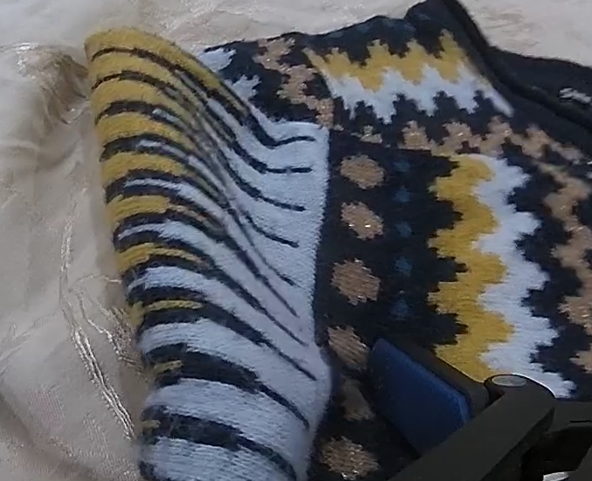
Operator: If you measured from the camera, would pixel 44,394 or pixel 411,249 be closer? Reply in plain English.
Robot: The closer one is pixel 44,394.
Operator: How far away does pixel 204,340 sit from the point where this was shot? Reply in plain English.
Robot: 11.4cm from the camera.
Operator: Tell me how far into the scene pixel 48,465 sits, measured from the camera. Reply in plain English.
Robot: Estimated at 10.1cm.
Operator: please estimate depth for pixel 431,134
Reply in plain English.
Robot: About 20.3cm.
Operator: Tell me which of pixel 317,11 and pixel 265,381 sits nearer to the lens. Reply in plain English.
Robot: Should be pixel 265,381.
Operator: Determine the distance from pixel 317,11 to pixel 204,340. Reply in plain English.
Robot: Around 16.4cm, point to point.
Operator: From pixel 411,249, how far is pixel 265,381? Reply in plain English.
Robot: They're about 6.3cm apart.
